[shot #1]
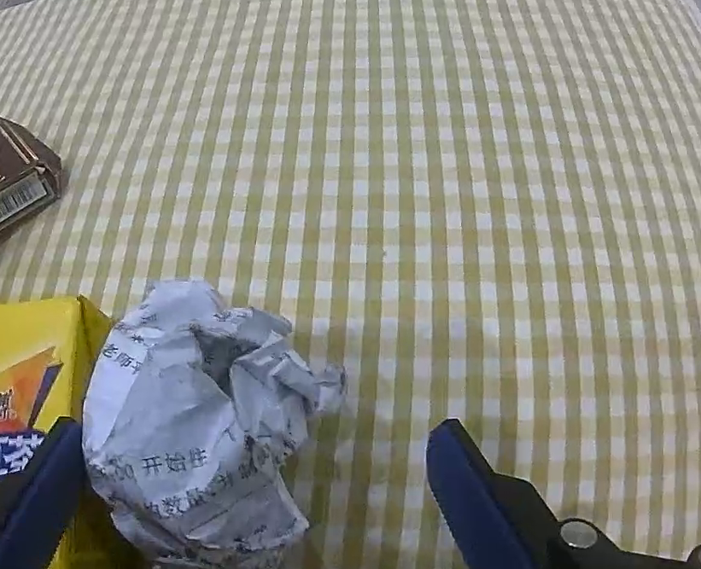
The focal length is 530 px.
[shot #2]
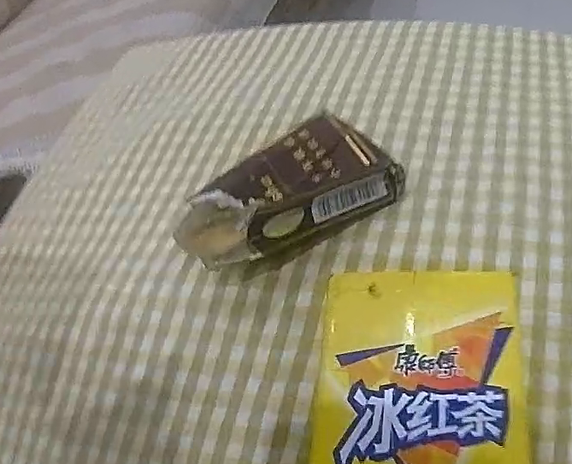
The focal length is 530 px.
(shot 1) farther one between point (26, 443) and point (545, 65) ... point (545, 65)
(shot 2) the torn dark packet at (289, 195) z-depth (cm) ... 20.0
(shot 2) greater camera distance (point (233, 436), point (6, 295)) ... point (6, 295)
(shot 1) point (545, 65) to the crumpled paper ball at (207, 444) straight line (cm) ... 18.9
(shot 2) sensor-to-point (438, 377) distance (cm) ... 12.1
